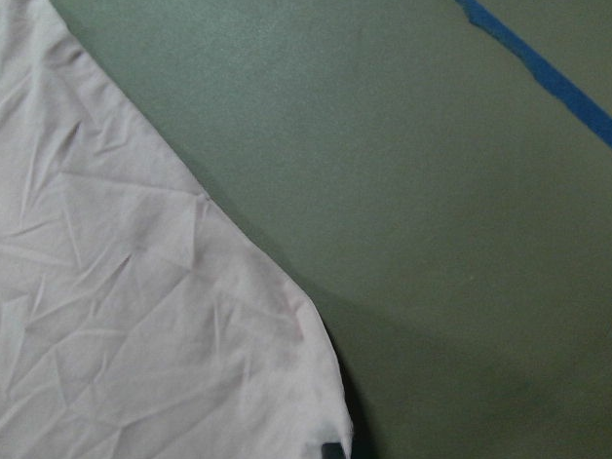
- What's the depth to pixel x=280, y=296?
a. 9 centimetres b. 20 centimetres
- b
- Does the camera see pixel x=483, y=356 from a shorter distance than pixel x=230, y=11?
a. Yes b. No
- a
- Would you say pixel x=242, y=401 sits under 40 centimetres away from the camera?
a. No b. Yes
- b
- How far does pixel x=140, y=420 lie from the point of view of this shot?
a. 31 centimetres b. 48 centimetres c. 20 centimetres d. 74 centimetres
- c
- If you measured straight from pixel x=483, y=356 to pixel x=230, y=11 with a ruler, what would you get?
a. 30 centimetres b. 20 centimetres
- b
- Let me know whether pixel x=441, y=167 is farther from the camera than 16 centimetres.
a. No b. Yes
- b
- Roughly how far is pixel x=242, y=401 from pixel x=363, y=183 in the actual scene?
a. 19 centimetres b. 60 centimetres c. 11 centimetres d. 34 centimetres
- c
